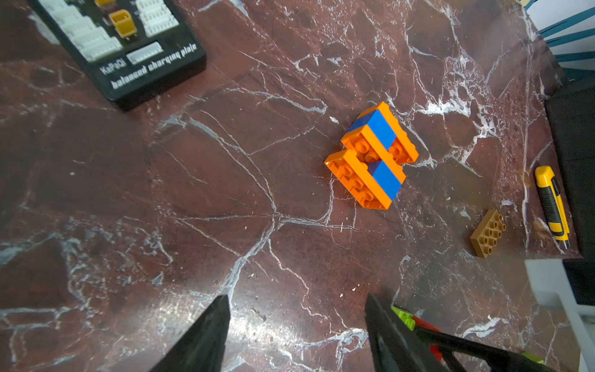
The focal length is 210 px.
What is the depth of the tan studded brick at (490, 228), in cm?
30.1
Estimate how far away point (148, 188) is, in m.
0.143
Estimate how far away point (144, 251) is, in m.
0.140
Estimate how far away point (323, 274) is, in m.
0.194
